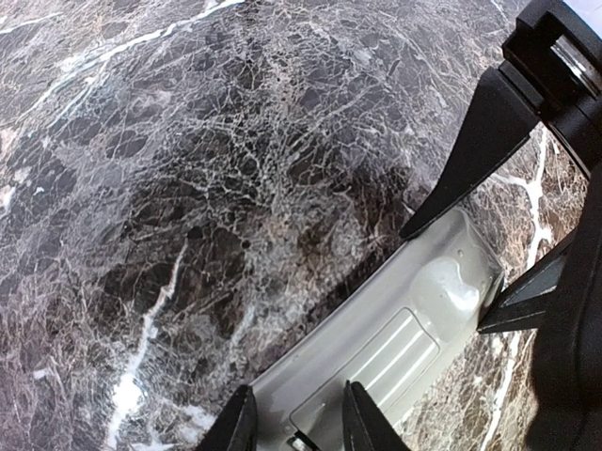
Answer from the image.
(1) At what distance from the camera does pixel (x=428, y=104) appear?
A. 160 mm B. 231 mm
Solution: A
(2) Distance, pixel (x=428, y=104) to pixel (x=409, y=331)?
A. 123 mm B. 59 mm
Solution: A
(3) I need to know: is pixel (x=365, y=280) over 200 mm from the camera?
A. Yes B. No
Solution: B
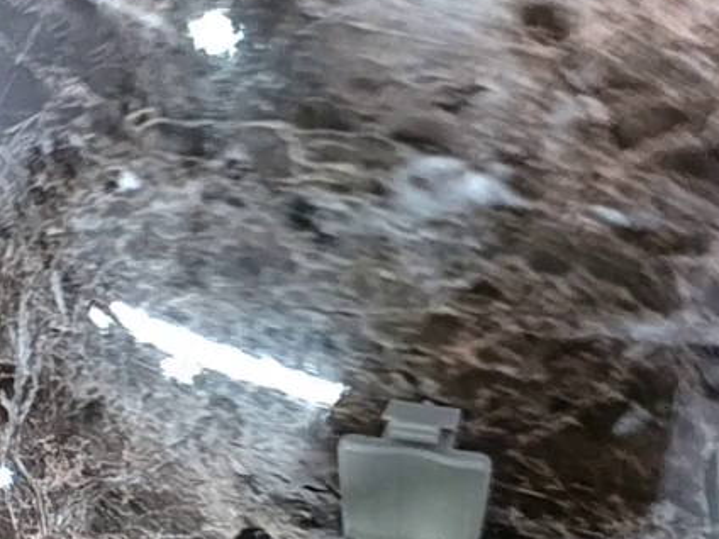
(4) At what distance from the camera does pixel (x=241, y=165) appear?
A. 143 mm B. 91 mm
Solution: B
(5) Distance, pixel (x=689, y=56) to pixel (x=275, y=299)?
A. 35 mm B. 73 mm
Solution: B
(6) I need to know: is pixel (x=594, y=272) over 50 mm from the camera?
A. No B. Yes
Solution: B
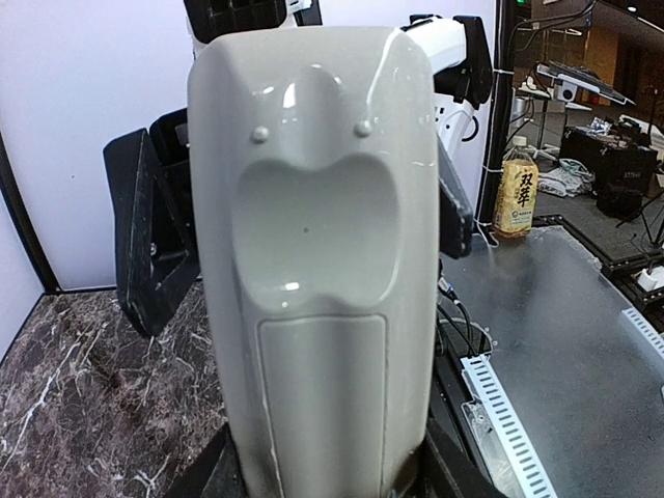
(7) At what distance from the camera does pixel (x=388, y=34) appear?
A. 220 mm B. 59 mm C. 142 mm D. 92 mm
Solution: B
(8) Distance, pixel (x=561, y=50) to pixel (x=588, y=175)?
A. 871 mm B. 1492 mm
Solution: B
(9) I need to know: is pixel (x=588, y=175) over 1100 mm from the camera?
A. Yes B. No
Solution: A
